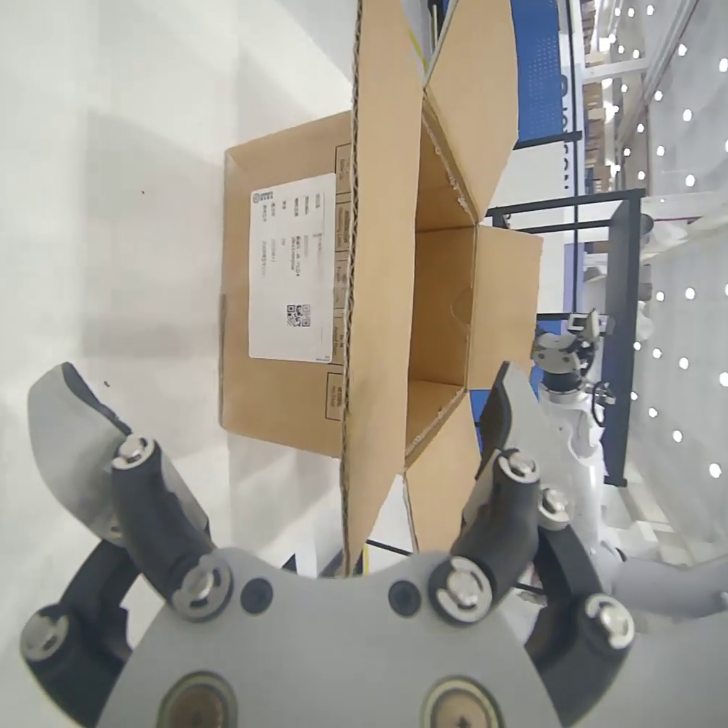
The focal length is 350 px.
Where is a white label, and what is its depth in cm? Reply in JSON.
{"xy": [290, 313], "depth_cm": 24.6}
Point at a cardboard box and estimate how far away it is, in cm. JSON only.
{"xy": [425, 287], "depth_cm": 49.1}
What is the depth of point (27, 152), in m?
0.166
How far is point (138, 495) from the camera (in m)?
0.069
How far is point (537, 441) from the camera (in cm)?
9.7
